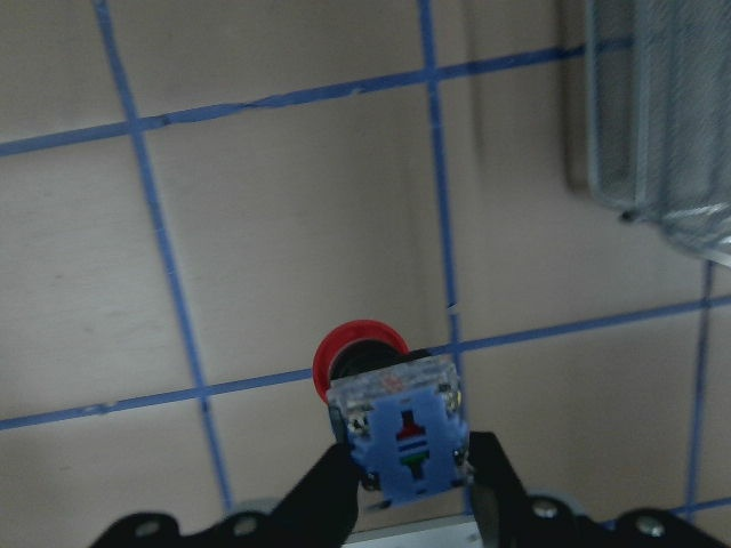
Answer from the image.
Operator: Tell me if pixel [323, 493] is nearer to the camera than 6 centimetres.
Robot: no
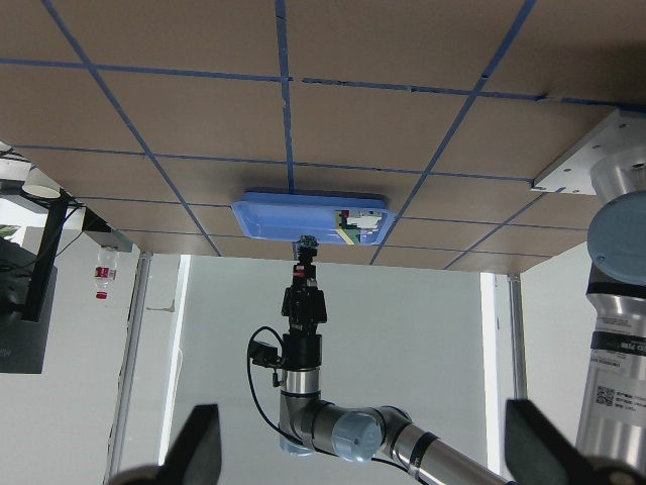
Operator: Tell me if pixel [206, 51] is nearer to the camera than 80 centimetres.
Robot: yes
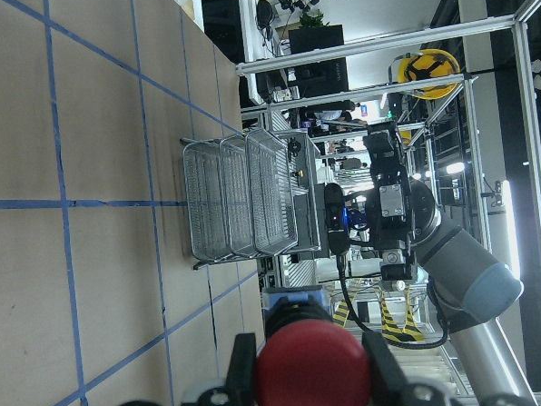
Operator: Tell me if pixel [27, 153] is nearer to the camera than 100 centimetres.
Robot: yes
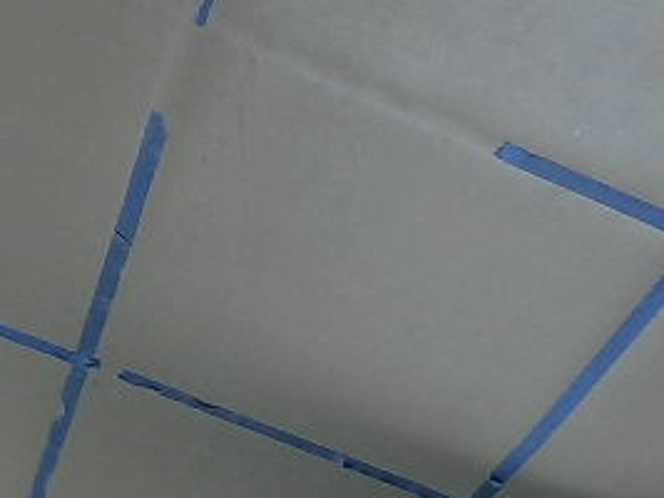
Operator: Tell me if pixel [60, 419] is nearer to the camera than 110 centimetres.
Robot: yes
